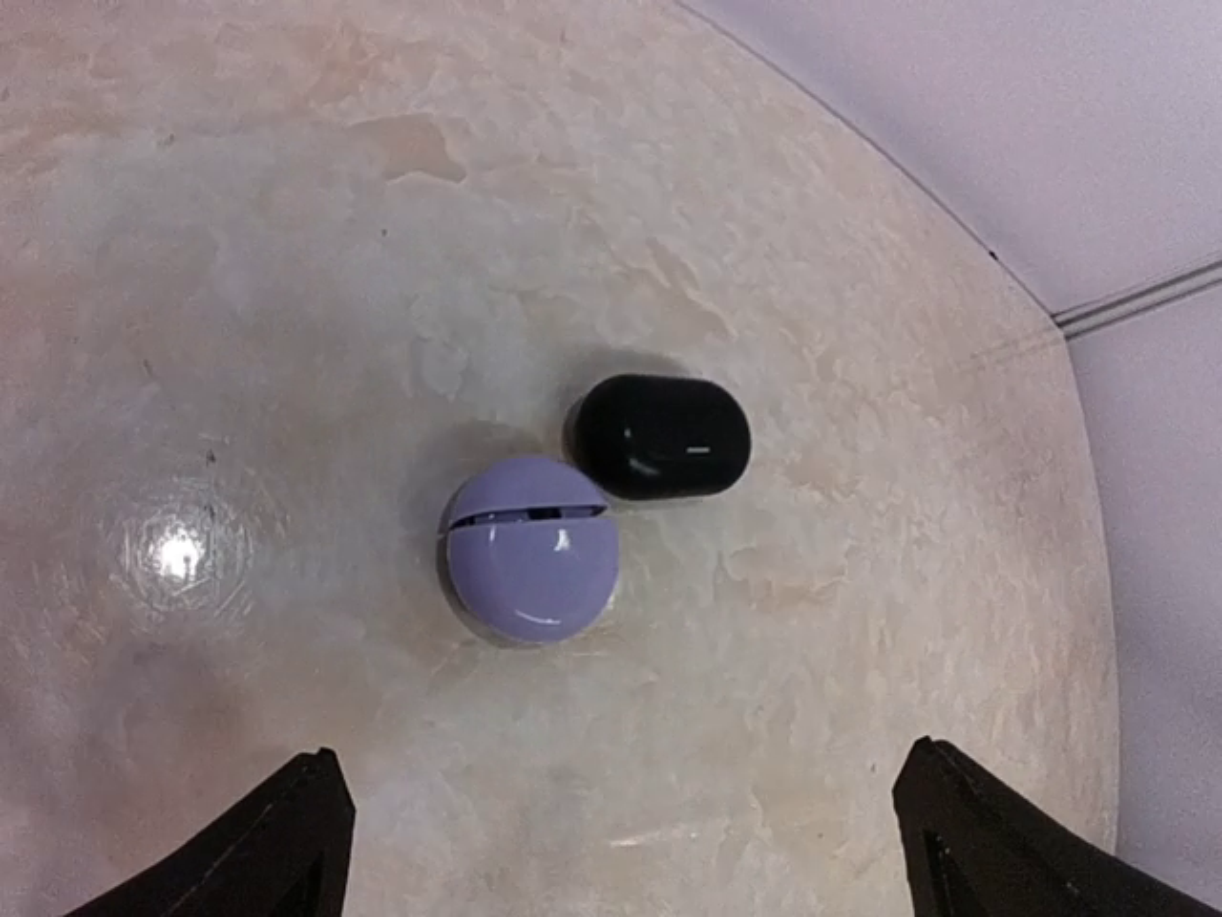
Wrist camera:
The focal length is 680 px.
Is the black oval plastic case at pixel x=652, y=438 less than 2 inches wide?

yep

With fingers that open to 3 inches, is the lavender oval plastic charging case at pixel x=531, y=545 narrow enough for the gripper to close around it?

yep

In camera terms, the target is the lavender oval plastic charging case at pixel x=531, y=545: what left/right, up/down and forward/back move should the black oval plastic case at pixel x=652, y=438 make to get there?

left: 1.3 inches, down: 1.1 inches and back: 1.2 inches

